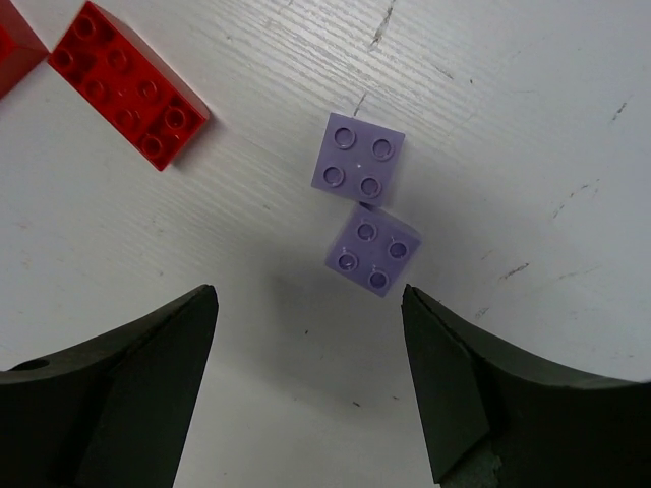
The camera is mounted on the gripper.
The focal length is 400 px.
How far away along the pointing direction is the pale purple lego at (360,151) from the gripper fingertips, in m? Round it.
Roughly 0.05 m

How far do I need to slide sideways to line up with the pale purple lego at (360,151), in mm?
Right: 20 mm

